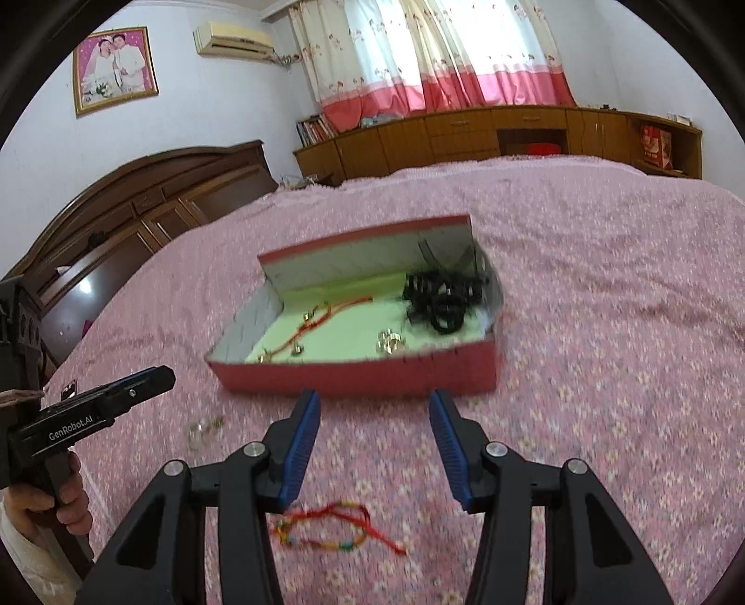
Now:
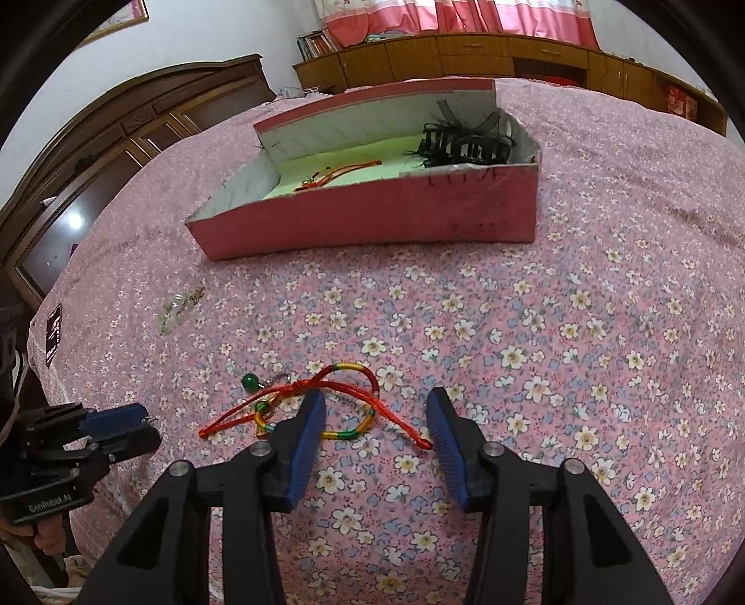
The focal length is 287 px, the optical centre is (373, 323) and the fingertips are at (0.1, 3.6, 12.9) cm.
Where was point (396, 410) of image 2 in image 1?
[379, 530]
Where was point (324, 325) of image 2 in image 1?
[328, 468]
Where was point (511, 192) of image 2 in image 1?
[472, 362]
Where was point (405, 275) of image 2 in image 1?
[389, 428]
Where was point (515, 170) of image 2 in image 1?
[474, 345]
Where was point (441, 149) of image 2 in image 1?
[422, 294]
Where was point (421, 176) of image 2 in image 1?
[398, 358]
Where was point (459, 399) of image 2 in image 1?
[427, 522]
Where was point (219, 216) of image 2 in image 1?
[234, 364]
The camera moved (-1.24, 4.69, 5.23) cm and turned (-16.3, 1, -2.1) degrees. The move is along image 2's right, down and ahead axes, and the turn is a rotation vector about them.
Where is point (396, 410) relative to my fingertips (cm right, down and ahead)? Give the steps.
Match in image 1: (379, 530)
Lens distortion: noticeable, but triangulation still works here
Without the rotation = (379, 530) rotated by (16.3, -1, 2.1) degrees = (368, 425)
Parallax in x = 368 − 396 = -28 px
Pixels from centre = 368 − 373 = -5 px
Depth = (focal length × move right − pixels from centre × move ahead) / parallax = (287 × (-1.24) − (-5) × 5.23) / (-28) = (-355.88 − (-26.15)) / (-28) = -329.73 / (-28) = 11.8 cm
Right of the camera = (x − centre x) × depth / focal length = (396 − 373) × 11.8 / 287 = 0.9 cm
Down from the camera = (y − centre y) × depth / focal length = (410 − 323) × 11.8 / 287 = 3.6 cm
Offset = (right, down, depth) − fingertips = (0.9, 3.6, 11.8) − (0.1, 3.6, 12.9) = (0.8, 0.0, -1.1) cm
Between the fingers? yes
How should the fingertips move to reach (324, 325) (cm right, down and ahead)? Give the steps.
Match in image 1: (328, 468)
Lens distortion: too large to triangulate
Depth by eye ≈ 15.9 cm
Right of the camera = (x − centre x) × depth / focal length = (324 − 373) × 15.9 / 287 = -2.7 cm
Down from the camera = (y − centre y) × depth / focal length = (325 − 323) × 15.9 / 287 = 0.1 cm
Offset = (right, down, depth) − fingertips = (-2.7, 0.1, 15.9) − (0.1, 3.6, 12.9) = (-2.8, -3.5, 3.0) cm
Between the fingers? no
